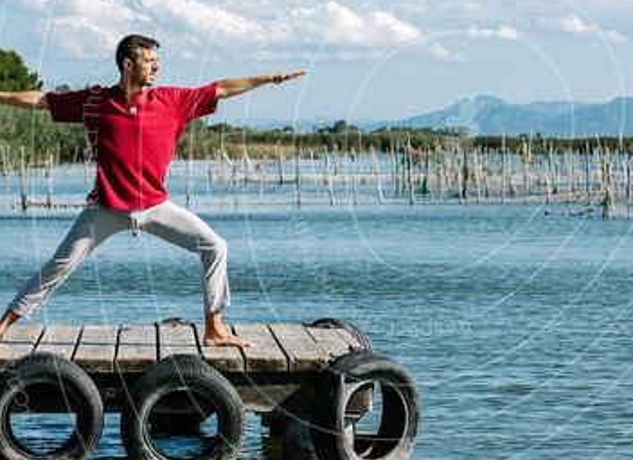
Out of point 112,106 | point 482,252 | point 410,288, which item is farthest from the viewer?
point 482,252

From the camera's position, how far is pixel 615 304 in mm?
35986

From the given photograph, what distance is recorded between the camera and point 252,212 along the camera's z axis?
72.5 metres

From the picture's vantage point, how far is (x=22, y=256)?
48.9 meters

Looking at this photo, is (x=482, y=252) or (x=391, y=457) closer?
(x=391, y=457)

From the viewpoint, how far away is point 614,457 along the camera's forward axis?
698 inches

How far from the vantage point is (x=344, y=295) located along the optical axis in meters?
38.3

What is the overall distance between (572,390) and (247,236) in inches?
1428

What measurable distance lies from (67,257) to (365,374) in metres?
2.73

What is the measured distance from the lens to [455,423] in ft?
64.6

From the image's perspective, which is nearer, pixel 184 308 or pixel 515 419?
pixel 515 419

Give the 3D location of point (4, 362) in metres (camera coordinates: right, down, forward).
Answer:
(-2.57, 1.09, 15.17)

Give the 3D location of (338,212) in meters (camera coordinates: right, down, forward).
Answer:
(0.92, -0.69, 73.41)

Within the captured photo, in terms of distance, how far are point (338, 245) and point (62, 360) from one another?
40.0 metres

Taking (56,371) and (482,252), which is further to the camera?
(482,252)

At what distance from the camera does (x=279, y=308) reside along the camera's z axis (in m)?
35.4

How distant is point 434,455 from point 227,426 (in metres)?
3.02

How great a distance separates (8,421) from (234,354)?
1945 millimetres

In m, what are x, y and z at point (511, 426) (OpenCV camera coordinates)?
(2.12, 2.14, 19.53)

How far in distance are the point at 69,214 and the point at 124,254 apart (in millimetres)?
18808

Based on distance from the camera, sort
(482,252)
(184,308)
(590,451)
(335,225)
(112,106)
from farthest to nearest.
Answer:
(335,225), (482,252), (184,308), (590,451), (112,106)

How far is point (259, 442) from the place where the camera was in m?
18.0

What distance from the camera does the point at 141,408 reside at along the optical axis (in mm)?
15200
